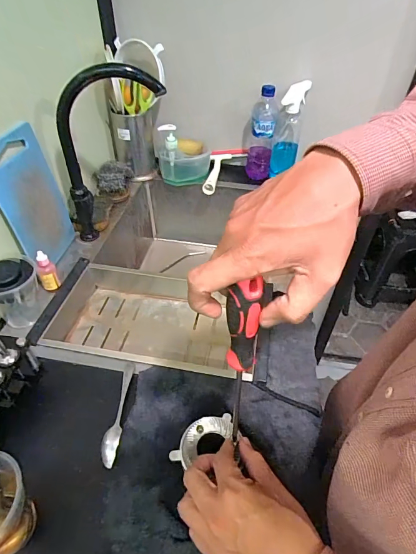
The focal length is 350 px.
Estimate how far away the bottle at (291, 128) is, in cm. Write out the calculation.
Edge pixels: (299, 81), (279, 174)
Actual size across the line of sight ≈ 24.3 cm
Size in pixels = √((299 - 279)² + (174 - 81)²) = 95 px
Depth = focal length · actual size / size in pixels = 350 · 24.3 / 95 = 89.5 cm
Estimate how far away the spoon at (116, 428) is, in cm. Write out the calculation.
Edge pixels: (130, 363), (104, 467)
Actual size across the line of sight ≈ 14.6 cm
Size in pixels = √((130 - 104)² + (467 - 363)²) = 107 px
Depth = focal length · actual size / size in pixels = 350 · 14.6 / 107 = 47.8 cm
